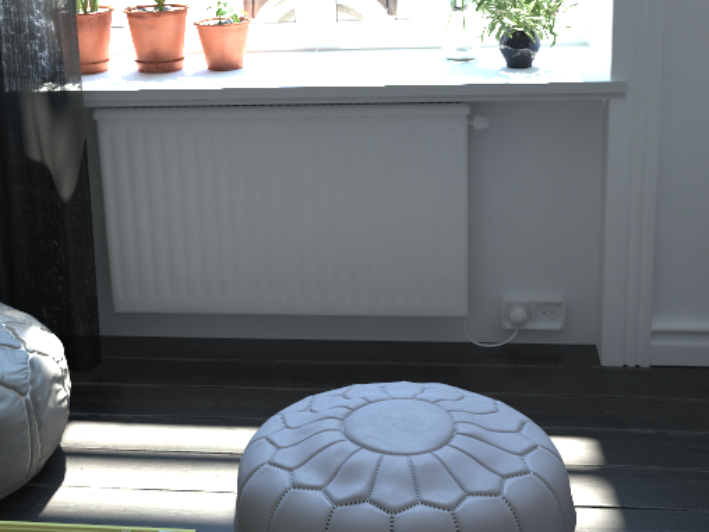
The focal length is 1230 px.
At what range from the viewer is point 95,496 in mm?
2750

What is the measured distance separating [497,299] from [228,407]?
822 mm

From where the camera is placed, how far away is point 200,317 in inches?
140

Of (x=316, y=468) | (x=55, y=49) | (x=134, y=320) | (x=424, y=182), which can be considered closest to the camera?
(x=316, y=468)

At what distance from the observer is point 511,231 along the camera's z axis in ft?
11.1

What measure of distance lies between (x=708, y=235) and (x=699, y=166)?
0.18 metres

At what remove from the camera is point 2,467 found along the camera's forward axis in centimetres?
263

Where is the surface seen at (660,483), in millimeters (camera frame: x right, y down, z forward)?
(660, 469, 2780)

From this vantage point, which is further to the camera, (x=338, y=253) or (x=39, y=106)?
(x=338, y=253)

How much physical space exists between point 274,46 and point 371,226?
69 cm

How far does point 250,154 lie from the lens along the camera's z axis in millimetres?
3270

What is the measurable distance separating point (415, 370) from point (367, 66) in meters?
0.83

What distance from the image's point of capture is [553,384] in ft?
10.6

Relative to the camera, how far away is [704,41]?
10.0 feet

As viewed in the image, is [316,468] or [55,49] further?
[55,49]

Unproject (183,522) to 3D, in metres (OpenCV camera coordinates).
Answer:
(-0.37, 0.55, 2.65)

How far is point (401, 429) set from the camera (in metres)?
2.22

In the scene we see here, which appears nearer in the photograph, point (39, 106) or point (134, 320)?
point (39, 106)

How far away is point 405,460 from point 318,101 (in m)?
1.29

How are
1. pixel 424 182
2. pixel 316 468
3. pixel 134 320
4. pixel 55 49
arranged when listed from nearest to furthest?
pixel 316 468, pixel 55 49, pixel 424 182, pixel 134 320

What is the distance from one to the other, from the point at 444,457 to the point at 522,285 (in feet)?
4.49

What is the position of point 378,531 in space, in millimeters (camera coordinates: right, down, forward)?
(36, 418, 1995)

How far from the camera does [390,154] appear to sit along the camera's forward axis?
10.6 feet
